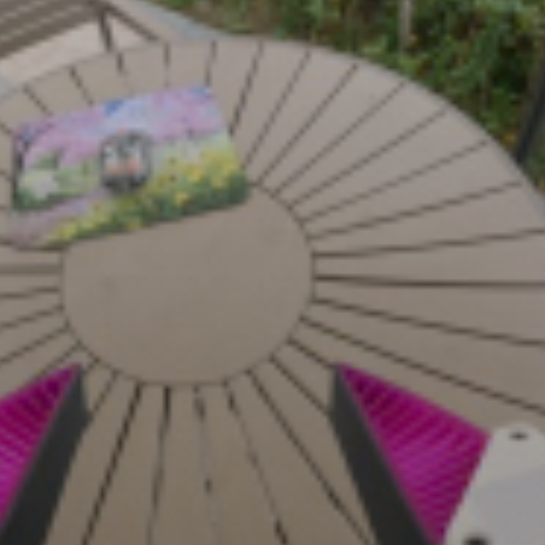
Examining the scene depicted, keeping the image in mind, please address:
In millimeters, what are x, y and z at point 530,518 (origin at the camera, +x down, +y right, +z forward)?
(49, 50, 80)

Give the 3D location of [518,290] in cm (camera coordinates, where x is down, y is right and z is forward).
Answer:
(2.8, 26.1, 50.0)

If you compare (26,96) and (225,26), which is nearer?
(26,96)

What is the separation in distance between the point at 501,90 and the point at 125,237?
1558 millimetres

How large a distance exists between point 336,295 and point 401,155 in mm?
216

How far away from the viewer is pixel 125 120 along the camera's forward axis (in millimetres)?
620

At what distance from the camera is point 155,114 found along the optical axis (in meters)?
0.628

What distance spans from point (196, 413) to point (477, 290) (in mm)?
299

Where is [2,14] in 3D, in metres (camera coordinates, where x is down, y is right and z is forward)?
(-0.569, -0.608, 0.939)

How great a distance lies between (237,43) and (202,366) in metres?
0.508

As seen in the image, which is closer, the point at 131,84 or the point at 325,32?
the point at 131,84

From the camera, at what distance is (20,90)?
656mm

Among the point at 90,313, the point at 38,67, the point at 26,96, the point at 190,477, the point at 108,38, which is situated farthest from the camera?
the point at 38,67

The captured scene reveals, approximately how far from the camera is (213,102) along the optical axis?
640mm

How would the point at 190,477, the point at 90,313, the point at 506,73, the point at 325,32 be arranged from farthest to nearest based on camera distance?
the point at 325,32
the point at 506,73
the point at 90,313
the point at 190,477

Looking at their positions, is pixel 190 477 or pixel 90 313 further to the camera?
pixel 90 313

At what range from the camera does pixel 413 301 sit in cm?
49.3

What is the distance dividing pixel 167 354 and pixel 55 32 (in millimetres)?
968

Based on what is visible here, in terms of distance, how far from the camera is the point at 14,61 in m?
2.050

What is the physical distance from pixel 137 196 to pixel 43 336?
0.625 ft

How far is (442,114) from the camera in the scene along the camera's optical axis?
0.647 meters

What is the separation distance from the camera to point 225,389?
1.455 feet

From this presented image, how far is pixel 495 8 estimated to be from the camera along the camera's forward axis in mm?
1358
